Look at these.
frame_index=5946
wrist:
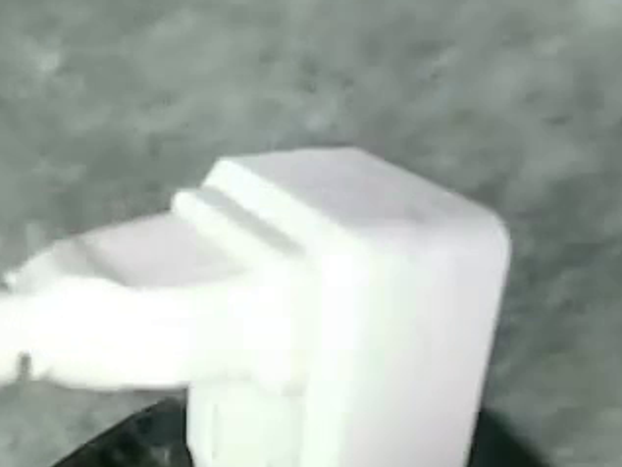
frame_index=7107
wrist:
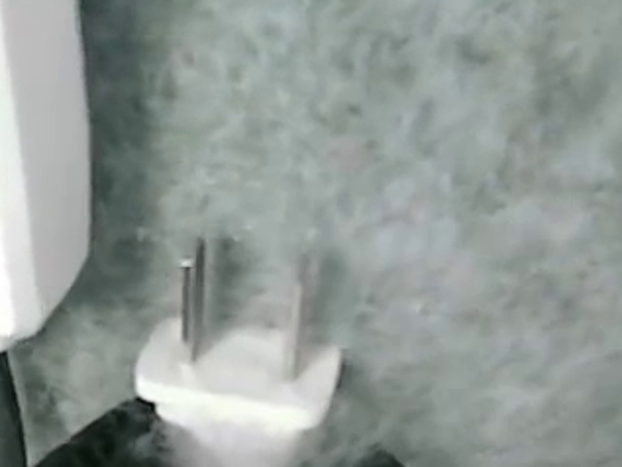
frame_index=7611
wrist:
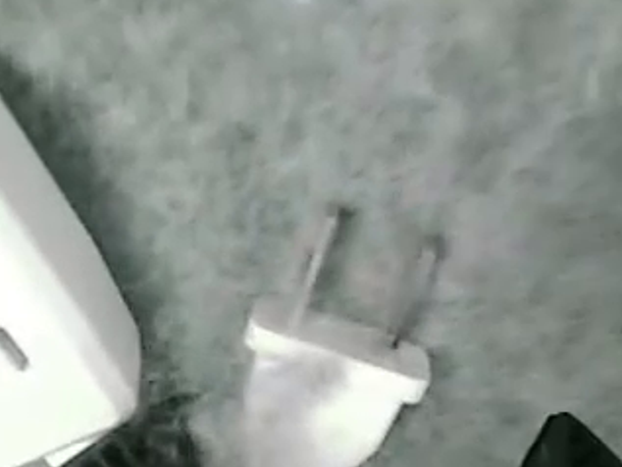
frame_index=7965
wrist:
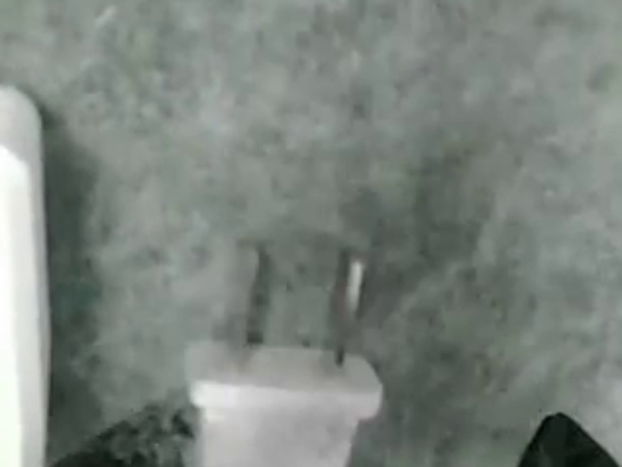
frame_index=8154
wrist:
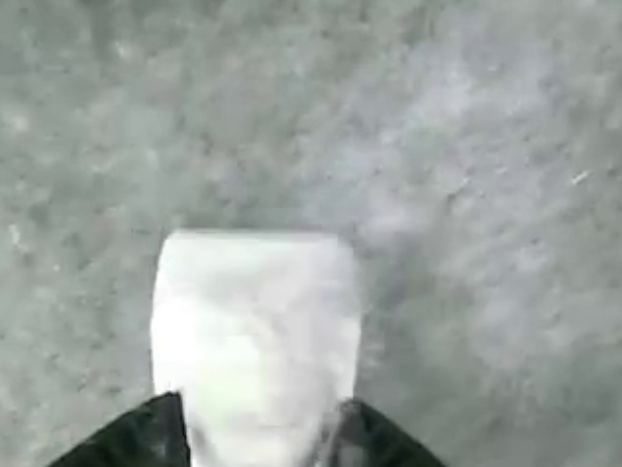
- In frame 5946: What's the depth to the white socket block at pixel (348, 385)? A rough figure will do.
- 8 cm.
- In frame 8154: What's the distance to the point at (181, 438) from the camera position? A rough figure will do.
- 12 cm.
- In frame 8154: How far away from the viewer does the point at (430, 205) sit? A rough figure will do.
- 14 cm.
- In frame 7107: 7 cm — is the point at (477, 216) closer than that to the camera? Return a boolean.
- False
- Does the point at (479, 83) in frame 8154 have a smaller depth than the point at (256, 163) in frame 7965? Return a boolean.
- False
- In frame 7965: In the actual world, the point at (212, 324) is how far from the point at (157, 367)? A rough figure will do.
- 1 cm.
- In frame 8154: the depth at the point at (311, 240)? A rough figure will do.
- 14 cm.
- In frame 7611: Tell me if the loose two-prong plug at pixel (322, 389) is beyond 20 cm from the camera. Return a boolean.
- False
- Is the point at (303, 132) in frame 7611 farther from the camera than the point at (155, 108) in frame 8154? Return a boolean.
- False
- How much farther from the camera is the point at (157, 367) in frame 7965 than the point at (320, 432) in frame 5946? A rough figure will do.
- 3 cm.
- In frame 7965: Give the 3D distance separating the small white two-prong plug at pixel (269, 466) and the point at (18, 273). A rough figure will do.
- 4 cm.
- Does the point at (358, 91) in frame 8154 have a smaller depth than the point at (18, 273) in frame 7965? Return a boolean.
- False
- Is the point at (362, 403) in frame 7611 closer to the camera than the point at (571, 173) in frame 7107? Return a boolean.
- False
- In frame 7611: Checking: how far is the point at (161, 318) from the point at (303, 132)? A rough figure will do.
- 3 cm.
